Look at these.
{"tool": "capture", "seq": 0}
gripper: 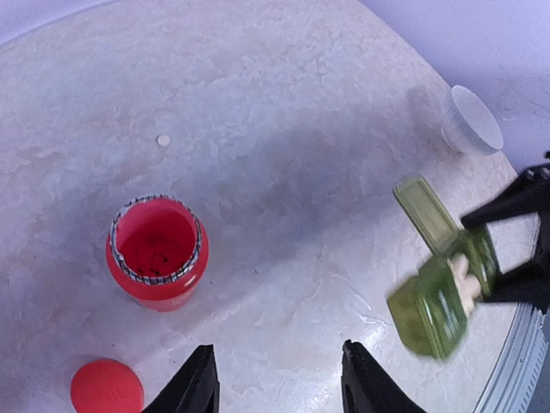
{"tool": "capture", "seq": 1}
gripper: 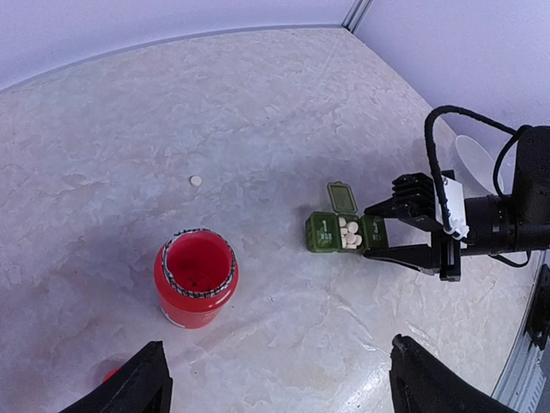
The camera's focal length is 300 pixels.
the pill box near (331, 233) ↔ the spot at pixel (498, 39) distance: 59.0 centimetres
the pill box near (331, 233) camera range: 29.9 centimetres
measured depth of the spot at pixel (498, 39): 45.6 centimetres
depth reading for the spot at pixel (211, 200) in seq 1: 30.4 centimetres
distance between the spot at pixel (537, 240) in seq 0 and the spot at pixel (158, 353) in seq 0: 63.4 centimetres
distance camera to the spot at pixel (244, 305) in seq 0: 22.6 centimetres
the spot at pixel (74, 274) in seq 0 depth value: 19.1 centimetres
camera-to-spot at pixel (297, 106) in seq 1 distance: 42.4 centimetres
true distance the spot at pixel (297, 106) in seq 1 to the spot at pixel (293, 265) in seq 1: 24.0 centimetres
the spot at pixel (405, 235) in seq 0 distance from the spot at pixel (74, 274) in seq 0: 31.6 centimetres
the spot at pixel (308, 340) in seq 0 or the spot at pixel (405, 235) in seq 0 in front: The spot at pixel (308, 340) in seq 0
